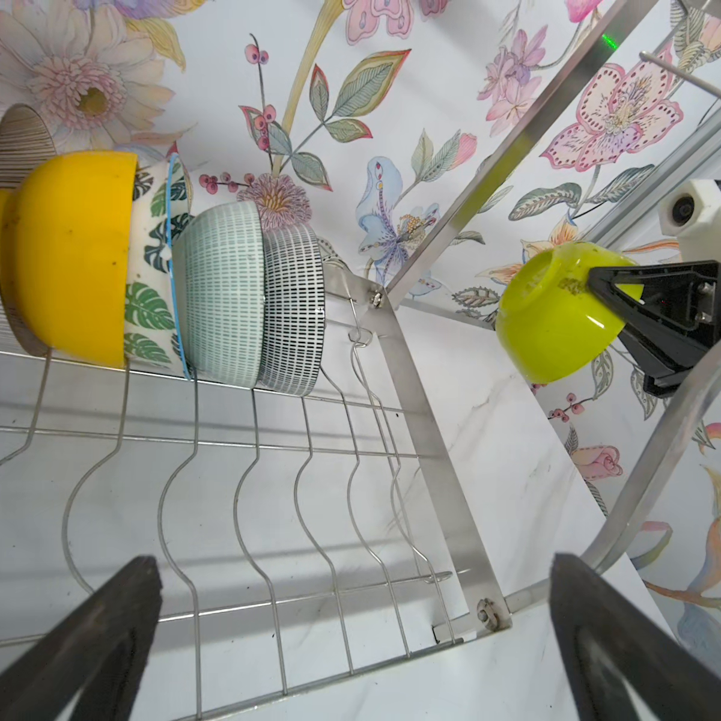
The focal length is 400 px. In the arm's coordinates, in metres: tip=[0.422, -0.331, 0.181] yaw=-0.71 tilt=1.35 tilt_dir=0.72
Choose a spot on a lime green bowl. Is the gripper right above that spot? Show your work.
Lime green bowl: pixel (553, 312)
Spot straight below the gripper: (165, 703)
Error right in the image ≈ 0.146 m
Error up in the image ≈ 0.180 m
Image right, in the arm's axes = (cos(yaw), sin(yaw)) = (cos(-0.71), sin(-0.71)) = (0.758, -0.652)
Image up, in the arm's axes = (-sin(yaw), cos(yaw)) = (0.652, 0.758)
Move = error right × image right + error up × image up = 0.146 × (0.758, -0.652) + 0.180 × (0.652, 0.758) = (0.228, 0.041) m
New position = tip + move = (0.422, -0.331) + (0.228, 0.041) = (0.650, -0.290) m
Length of the move = √(0.228² + 0.041²) = 0.232 m
Lined up (within 0.02 m)? 0.232 ≥ 0.02, so no
